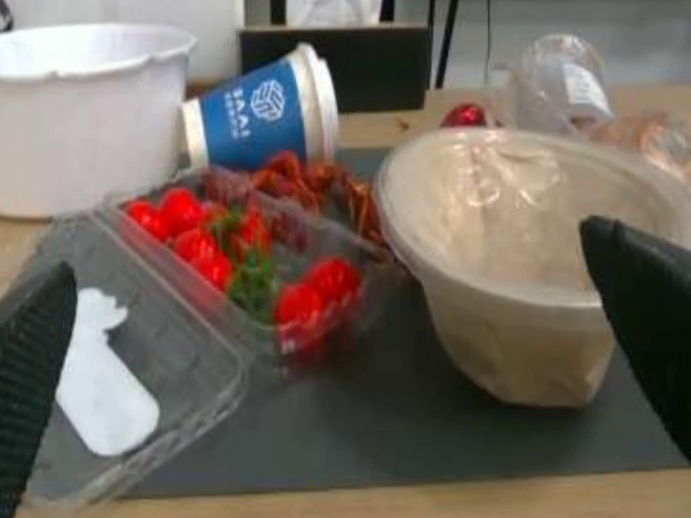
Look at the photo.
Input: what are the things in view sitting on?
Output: dark grey mat on a wooden table
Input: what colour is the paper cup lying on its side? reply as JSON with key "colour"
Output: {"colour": "blue and white"}
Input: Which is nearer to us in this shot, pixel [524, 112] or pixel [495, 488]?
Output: pixel [495, 488]
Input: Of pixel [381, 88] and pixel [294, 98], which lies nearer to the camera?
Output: pixel [294, 98]
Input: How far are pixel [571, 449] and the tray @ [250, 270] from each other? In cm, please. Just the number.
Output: 16.3
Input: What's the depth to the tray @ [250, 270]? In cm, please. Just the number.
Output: 32.6
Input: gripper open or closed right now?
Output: The gripper is open.
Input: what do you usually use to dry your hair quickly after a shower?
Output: a hair dryer
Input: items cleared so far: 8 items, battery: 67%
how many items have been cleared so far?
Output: 8 items have been cleared so far.
